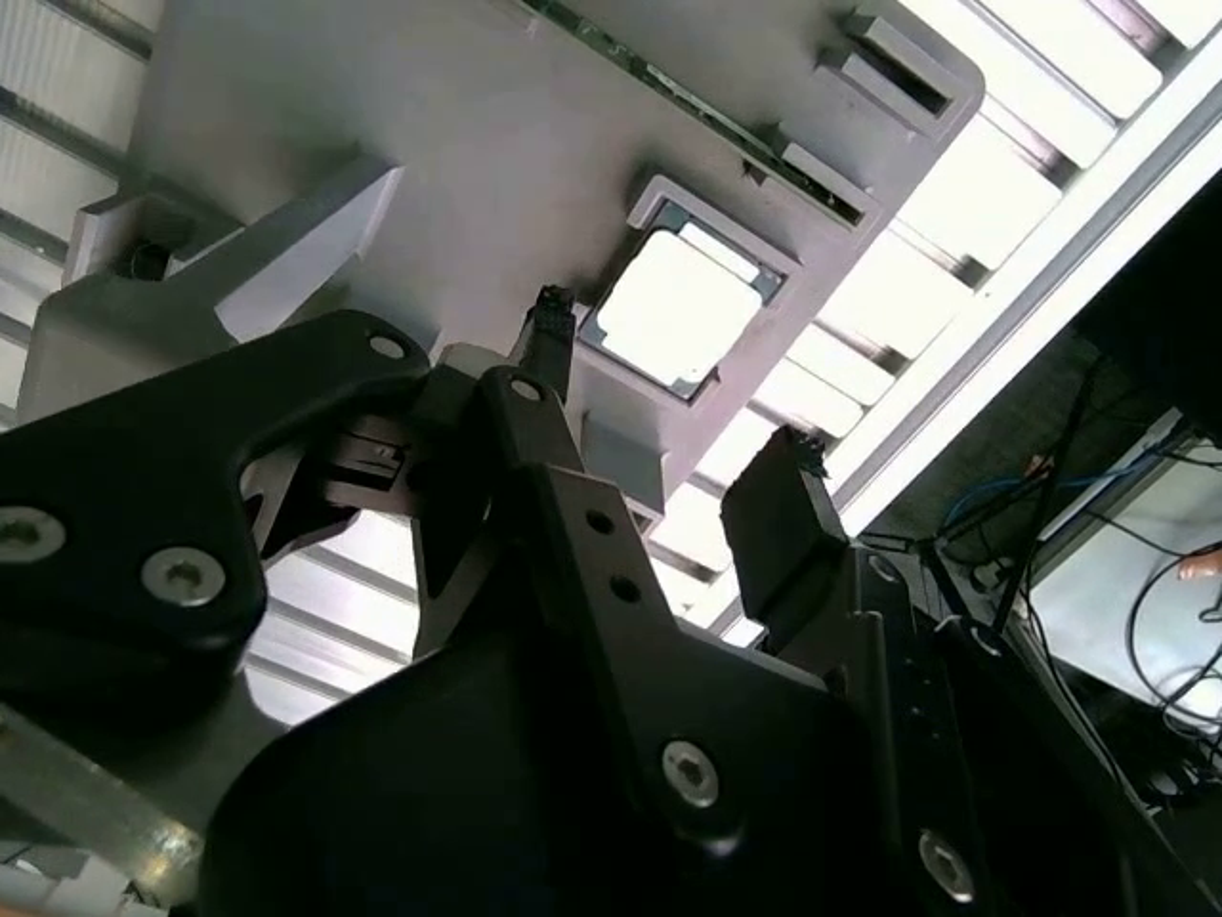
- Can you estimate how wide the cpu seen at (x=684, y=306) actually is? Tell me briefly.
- The true width of the cpu seen at (x=684, y=306) is 4.3 cm.
